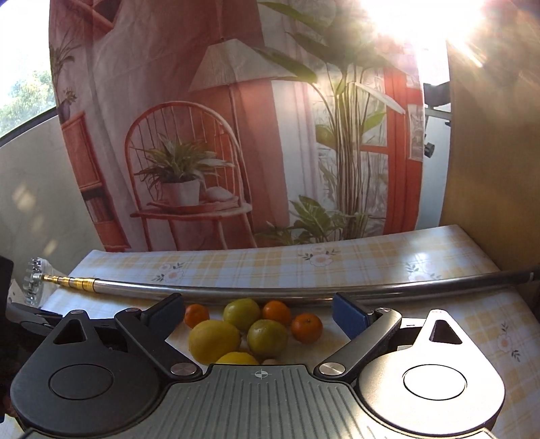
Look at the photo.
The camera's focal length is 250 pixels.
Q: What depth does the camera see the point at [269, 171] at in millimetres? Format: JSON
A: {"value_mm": 676}
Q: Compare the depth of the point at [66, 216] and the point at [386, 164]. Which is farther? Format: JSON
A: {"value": "point at [66, 216]"}
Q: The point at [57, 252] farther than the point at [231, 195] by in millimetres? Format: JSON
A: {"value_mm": 301}
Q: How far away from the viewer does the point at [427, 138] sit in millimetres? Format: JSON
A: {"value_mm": 669}
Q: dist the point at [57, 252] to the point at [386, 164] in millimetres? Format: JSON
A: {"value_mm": 1514}
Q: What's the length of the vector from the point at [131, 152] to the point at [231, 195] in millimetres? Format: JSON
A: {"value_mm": 367}
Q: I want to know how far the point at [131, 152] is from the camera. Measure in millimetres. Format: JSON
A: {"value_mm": 716}
